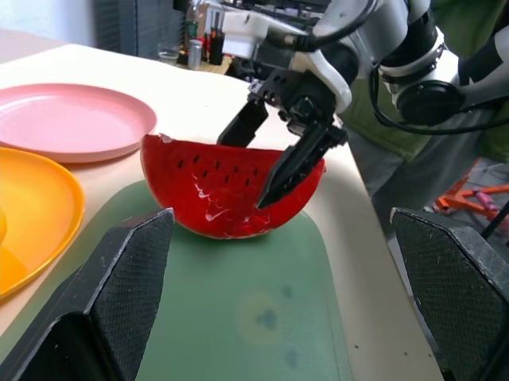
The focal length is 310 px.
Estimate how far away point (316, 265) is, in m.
0.280
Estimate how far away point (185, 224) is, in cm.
26.1
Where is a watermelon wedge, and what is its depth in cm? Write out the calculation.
Location: (211, 182)
Edges: (222, 238), (234, 147)
Apparent span = √((234 − 222)² + (238 − 147)²) = 92 px
True span ≈ 7.9 cm
Distance from the camera = focal length × true span / apparent span = 310 × 7.9 / 92 = 26.6 cm
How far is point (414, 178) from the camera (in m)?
0.869
